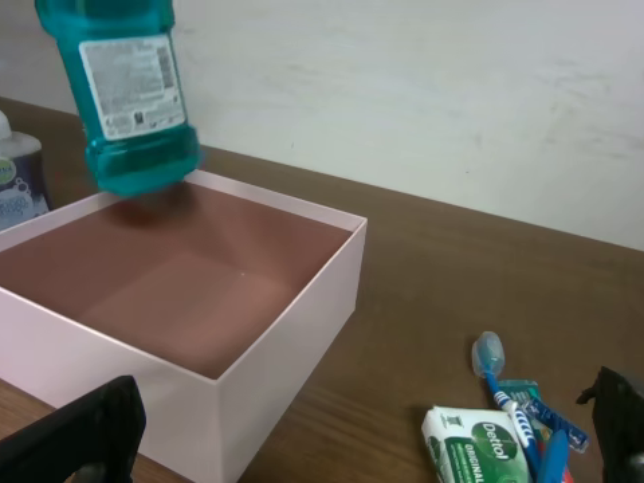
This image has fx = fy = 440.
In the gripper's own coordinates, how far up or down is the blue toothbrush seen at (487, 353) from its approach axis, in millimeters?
Move 144 millimeters down.
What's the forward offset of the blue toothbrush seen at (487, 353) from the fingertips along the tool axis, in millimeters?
Roughly 194 millimeters.
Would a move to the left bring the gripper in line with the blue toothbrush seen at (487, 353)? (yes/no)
No.
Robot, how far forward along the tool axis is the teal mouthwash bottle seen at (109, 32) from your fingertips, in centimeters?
The teal mouthwash bottle seen at (109, 32): 20.4 centimeters.
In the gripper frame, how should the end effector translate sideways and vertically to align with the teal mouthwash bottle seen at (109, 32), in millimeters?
Shift 142 millimeters left and 77 millimeters up.
